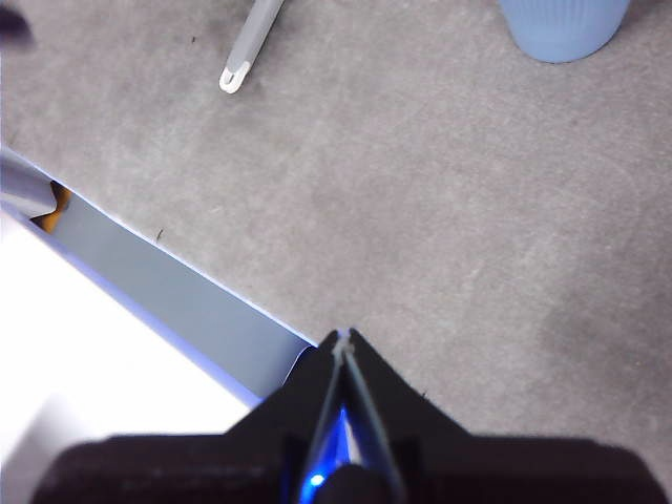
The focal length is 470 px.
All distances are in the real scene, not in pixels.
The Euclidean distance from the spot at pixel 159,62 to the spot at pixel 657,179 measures 36.1 cm.
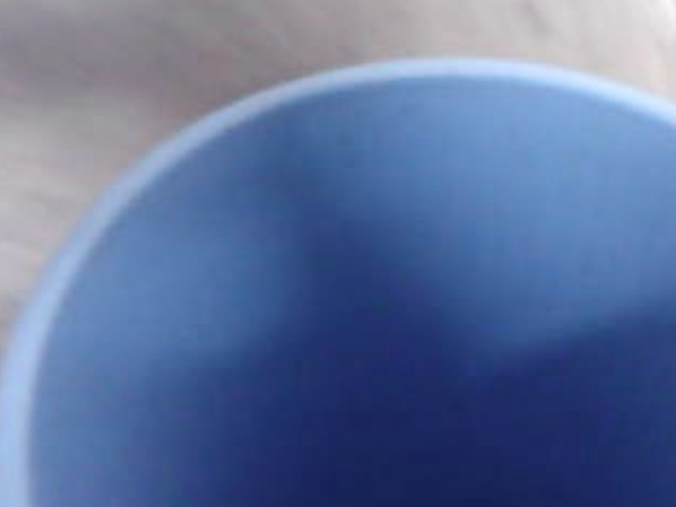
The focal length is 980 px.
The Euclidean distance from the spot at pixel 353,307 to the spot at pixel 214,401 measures 1.9 cm.
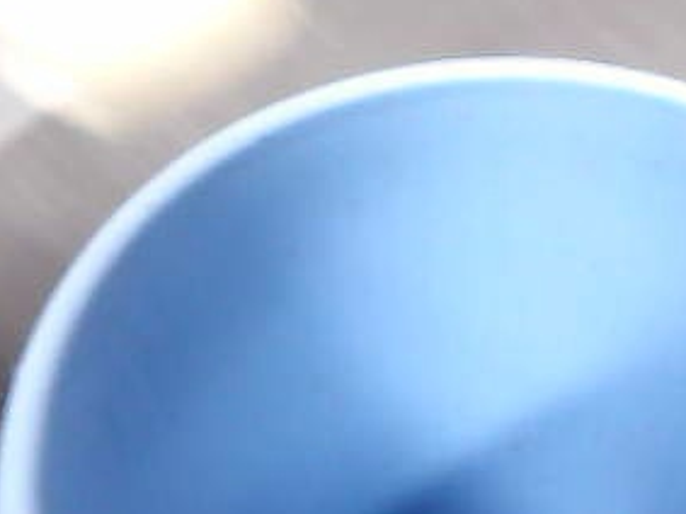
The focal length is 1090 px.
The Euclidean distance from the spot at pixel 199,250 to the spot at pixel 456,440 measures 4.4 cm.
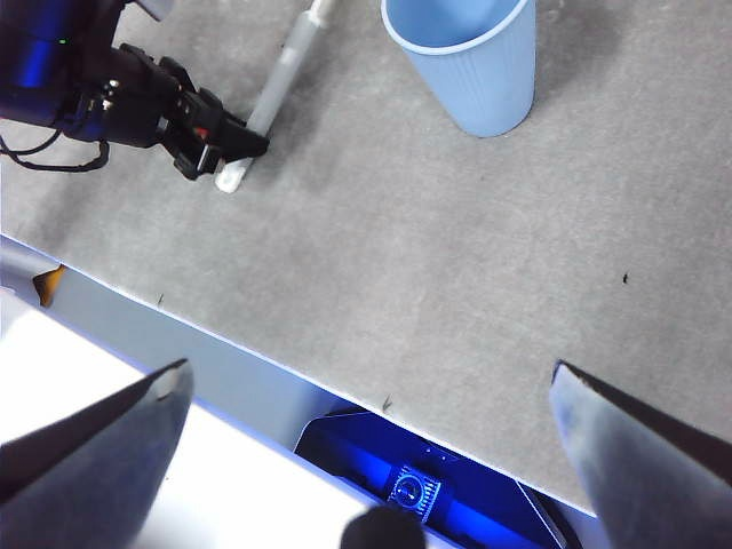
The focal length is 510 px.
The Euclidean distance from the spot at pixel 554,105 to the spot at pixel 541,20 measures 7.1 cm.
